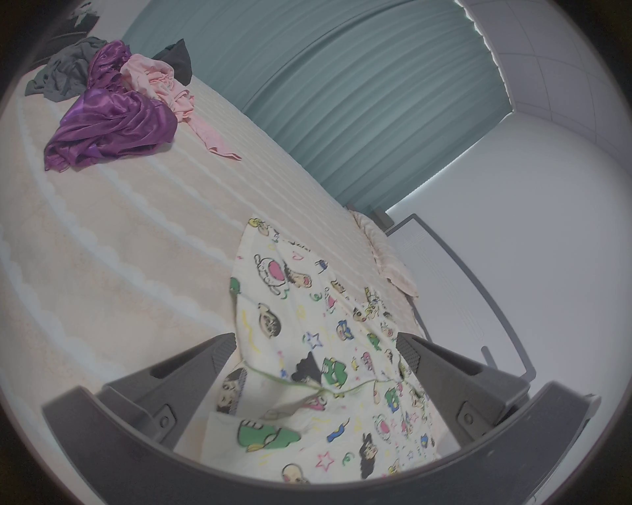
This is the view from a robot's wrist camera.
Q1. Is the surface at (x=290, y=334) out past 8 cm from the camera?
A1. yes

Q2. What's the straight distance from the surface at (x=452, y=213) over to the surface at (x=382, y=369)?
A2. approximately 136.9 cm

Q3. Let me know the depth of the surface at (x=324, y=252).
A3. approximately 44.1 cm

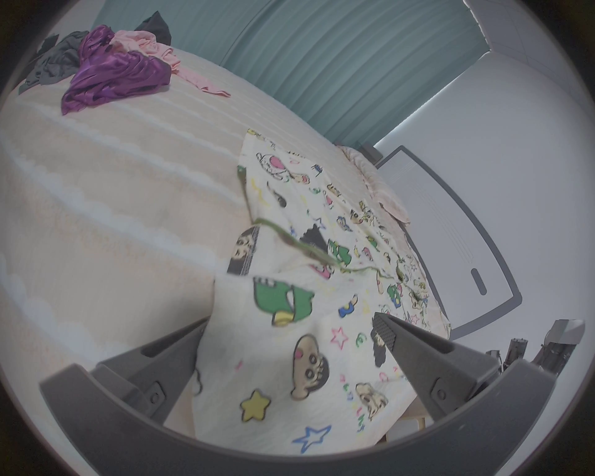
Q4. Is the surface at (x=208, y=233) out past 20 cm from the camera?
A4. no

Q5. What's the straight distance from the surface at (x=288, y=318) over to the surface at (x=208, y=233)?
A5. approximately 9.1 cm

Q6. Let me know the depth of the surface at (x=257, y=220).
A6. approximately 14.3 cm

